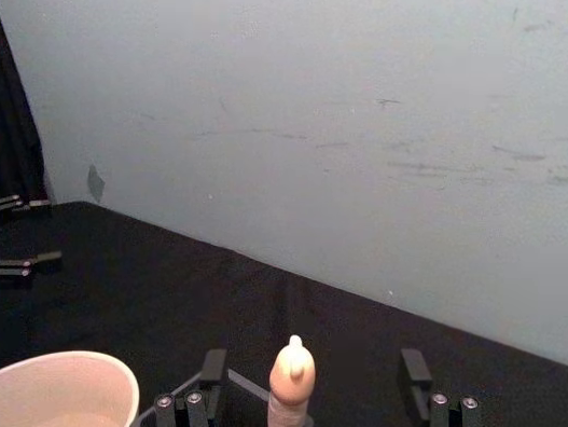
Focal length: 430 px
Input: Give me the depth of the spoon seen at x=291, y=389. Give it in cm.
Output: approx. 14.9 centimetres
Input: Guess how far the spot at pixel x=415, y=14 is from the lens. Give it in cm.
Output: approx. 36.6 centimetres
Input: Using depth, how far is the spoon seen at x=291, y=389 from the spot at pixel x=96, y=324 in cm?
Output: approx. 37.9 centimetres
